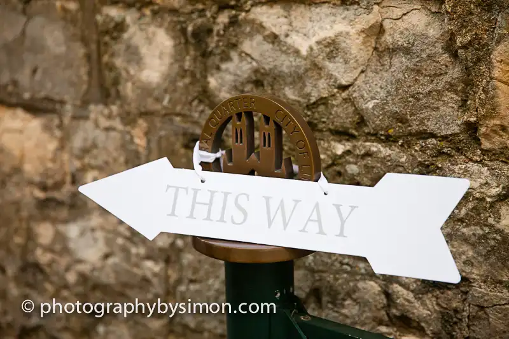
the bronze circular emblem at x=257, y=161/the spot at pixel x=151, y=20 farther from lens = The spot at pixel x=151, y=20
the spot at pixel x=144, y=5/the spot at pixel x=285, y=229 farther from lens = The spot at pixel x=144, y=5
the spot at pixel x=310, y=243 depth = 839 mm
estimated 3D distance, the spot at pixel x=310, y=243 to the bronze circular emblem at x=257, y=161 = 104 mm
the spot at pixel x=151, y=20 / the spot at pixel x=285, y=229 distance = 451 mm
